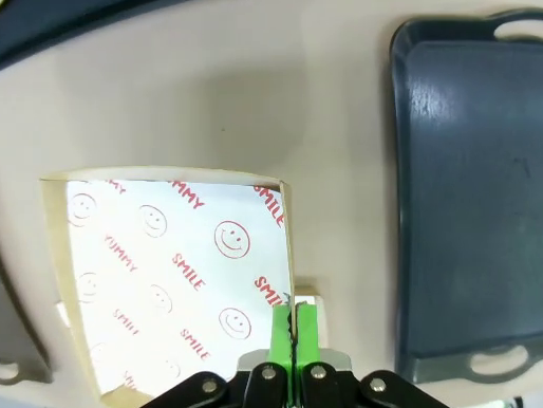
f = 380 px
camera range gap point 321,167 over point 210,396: 25 cm
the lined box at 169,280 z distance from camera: 17 cm
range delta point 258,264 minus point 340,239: -20 cm
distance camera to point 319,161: 34 cm
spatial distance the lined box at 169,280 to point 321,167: 20 cm
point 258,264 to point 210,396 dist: 8 cm
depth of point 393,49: 27 cm
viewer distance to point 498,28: 27 cm
